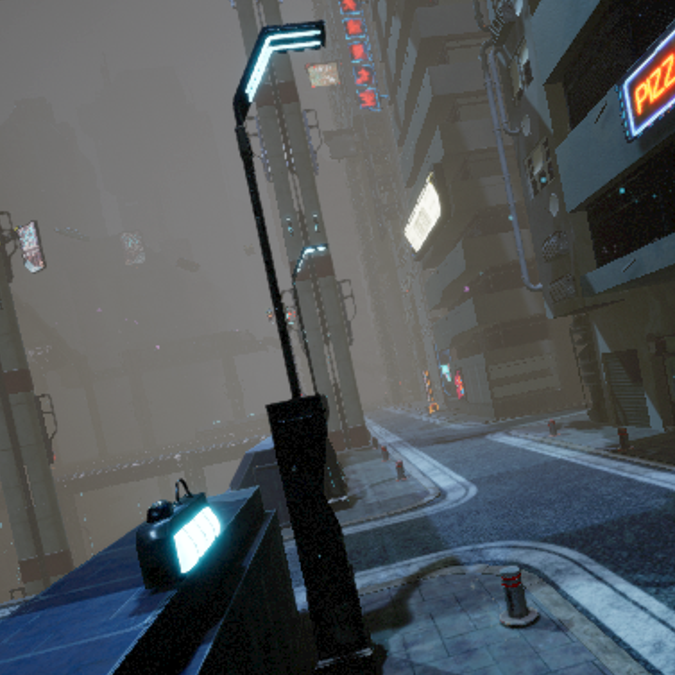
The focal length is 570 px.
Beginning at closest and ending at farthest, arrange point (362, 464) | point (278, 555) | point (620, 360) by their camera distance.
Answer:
point (278, 555)
point (620, 360)
point (362, 464)

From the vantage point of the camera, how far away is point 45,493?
29421 mm

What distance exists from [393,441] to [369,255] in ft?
173

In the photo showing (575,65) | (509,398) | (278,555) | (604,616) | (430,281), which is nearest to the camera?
(604,616)

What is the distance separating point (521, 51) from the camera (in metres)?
18.0

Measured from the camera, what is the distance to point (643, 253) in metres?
10.2

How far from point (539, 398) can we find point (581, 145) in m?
19.3

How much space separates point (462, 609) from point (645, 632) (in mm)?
2292

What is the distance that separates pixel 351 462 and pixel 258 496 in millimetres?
16871

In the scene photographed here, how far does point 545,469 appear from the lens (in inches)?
548

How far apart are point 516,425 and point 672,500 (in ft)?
51.7

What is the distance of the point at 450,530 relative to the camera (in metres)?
10.4

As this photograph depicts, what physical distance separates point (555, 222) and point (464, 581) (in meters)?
12.7

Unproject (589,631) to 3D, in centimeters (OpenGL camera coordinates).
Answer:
(266, -309, -543)

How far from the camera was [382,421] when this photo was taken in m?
46.2

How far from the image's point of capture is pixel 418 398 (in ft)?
239

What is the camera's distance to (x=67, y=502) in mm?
65754

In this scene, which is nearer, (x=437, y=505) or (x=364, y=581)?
(x=364, y=581)

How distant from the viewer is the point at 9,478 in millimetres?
29498

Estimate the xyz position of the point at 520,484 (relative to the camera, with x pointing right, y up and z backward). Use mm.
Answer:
(4403, -3534, -12957)

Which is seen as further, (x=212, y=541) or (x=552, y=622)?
(x=552, y=622)

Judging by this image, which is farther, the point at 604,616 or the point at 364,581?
the point at 364,581

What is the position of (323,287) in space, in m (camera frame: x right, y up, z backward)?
(-0.52, 2.44, -30.52)
